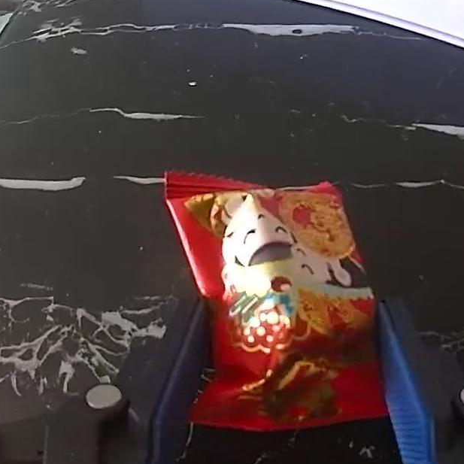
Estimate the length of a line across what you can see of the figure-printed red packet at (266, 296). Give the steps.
True span ≈ 4.0 cm
Endpoints: (211, 303), (368, 285)
Apparent span = sqrt((368 - 211)^2 + (303 - 285)^2) = 158 px
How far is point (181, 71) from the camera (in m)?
0.185
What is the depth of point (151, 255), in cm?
14.0
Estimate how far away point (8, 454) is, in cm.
6.1
